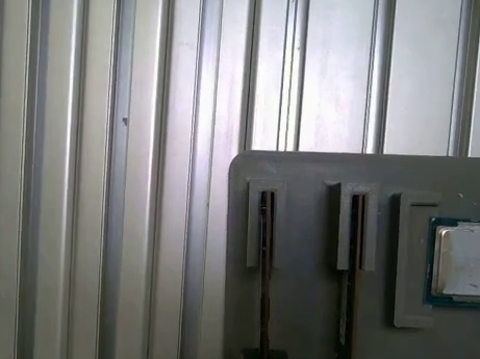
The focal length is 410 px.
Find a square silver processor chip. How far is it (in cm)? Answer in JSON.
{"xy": [473, 251], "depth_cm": 17.0}
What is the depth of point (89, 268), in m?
0.194
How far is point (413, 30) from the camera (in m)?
0.185
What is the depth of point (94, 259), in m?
0.194
